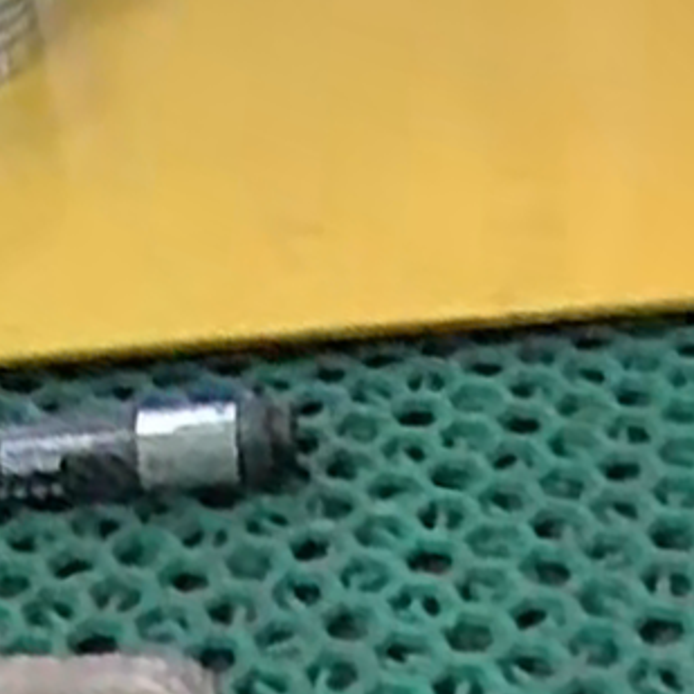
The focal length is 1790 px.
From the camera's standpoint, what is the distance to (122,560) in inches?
12.74

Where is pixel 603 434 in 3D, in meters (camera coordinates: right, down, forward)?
(0.049, 0.017, 0.343)

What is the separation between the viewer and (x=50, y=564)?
1.060 ft

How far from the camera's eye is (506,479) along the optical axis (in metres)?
0.333

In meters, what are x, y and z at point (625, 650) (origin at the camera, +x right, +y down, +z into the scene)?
(0.046, 0.050, 0.296)

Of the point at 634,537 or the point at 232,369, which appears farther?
the point at 232,369

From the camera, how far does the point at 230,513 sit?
331mm

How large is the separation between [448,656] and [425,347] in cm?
8.4

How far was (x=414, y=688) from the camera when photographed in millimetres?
292

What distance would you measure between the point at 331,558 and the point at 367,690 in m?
0.034

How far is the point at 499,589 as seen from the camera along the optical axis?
31.0 centimetres

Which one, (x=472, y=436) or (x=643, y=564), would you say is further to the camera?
(x=472, y=436)

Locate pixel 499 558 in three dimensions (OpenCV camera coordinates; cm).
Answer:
(2.7, 3.7, 31.6)

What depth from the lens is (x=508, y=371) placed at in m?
0.360

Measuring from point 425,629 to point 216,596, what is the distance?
0.038 metres

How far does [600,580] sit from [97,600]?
0.088 m

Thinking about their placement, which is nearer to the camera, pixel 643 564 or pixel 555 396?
pixel 643 564

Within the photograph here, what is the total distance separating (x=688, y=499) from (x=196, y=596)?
0.295ft

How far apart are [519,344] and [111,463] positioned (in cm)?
9.0

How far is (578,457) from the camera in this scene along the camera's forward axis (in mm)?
337

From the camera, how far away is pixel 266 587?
31.4cm
